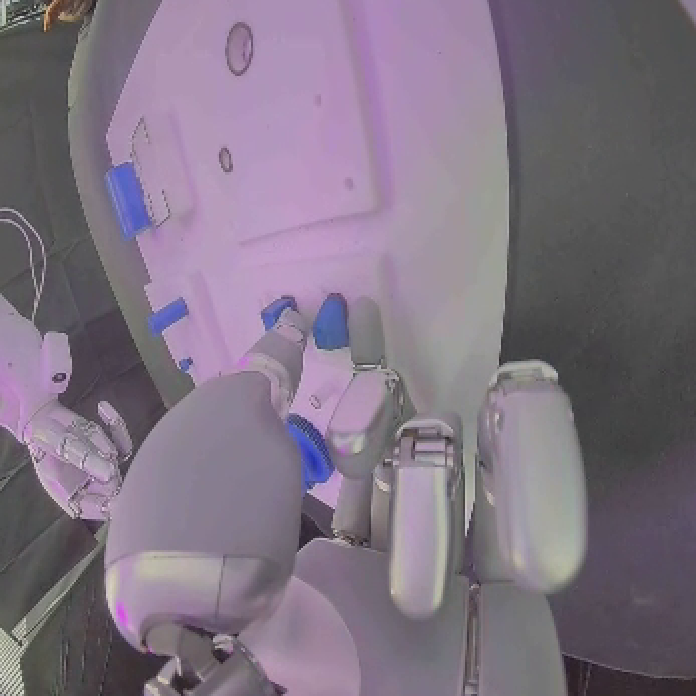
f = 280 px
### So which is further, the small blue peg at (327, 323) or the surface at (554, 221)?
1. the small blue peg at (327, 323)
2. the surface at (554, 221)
1

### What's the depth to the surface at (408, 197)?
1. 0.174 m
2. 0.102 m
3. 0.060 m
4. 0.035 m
2

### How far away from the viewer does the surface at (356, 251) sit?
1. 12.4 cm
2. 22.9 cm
1

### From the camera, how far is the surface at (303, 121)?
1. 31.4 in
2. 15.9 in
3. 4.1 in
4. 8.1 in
3

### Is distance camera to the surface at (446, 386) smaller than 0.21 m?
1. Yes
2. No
1

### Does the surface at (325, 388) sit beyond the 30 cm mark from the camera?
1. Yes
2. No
2

